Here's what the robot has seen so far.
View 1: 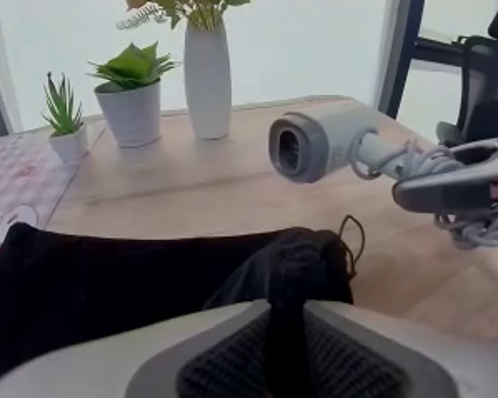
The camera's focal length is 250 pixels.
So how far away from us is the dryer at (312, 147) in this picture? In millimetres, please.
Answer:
208
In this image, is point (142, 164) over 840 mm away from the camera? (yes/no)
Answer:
no
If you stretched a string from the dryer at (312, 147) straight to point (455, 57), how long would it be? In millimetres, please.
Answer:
1407
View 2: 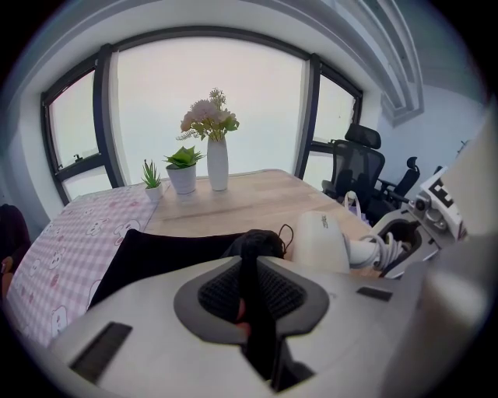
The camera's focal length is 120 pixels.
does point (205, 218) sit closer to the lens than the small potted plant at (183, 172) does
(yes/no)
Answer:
yes
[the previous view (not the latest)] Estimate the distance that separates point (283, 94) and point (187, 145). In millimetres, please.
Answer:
711
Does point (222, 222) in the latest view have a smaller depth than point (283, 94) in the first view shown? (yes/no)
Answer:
yes
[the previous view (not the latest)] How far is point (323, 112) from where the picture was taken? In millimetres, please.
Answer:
220
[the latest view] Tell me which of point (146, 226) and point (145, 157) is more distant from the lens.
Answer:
point (145, 157)
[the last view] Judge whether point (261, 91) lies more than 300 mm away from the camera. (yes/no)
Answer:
yes
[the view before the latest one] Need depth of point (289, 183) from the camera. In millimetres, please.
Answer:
322
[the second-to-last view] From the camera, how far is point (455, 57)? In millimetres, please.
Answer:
918
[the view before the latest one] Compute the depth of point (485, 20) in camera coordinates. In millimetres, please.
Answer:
824
